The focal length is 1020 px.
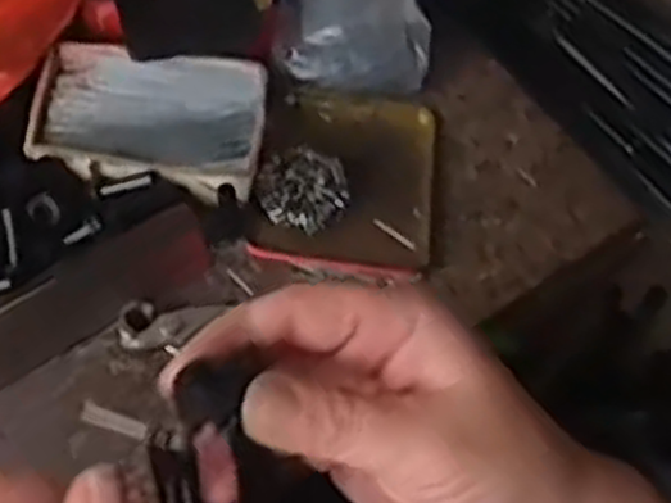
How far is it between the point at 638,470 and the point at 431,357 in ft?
0.28

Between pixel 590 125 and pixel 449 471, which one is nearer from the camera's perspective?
pixel 449 471

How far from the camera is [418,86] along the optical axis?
2.026 ft

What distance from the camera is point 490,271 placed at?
0.57 m

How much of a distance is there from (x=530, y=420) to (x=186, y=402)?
10.2 centimetres

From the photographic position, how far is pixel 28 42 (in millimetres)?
524

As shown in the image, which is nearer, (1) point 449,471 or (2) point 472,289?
(1) point 449,471

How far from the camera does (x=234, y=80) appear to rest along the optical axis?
0.59 metres

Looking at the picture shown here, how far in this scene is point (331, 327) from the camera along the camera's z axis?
0.946 feet

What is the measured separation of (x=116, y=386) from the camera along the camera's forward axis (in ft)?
1.69

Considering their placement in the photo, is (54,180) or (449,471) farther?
(54,180)

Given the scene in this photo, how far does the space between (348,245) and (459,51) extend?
170 millimetres

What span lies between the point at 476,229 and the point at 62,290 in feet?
0.76

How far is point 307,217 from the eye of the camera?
56.3 cm

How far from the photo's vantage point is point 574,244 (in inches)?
23.20

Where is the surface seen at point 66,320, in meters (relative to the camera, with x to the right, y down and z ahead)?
(-0.138, 0.035, 0.518)

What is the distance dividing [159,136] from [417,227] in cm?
15.4

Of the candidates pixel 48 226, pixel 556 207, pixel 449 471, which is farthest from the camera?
pixel 556 207

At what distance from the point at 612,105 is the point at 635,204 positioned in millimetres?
66

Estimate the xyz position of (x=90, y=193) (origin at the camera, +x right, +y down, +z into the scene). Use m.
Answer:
(-0.133, -0.032, 0.546)

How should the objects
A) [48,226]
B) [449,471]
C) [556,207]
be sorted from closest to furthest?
[449,471], [48,226], [556,207]

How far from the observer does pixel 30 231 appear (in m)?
0.53

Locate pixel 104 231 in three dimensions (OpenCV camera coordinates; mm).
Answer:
(-122, -11, 531)
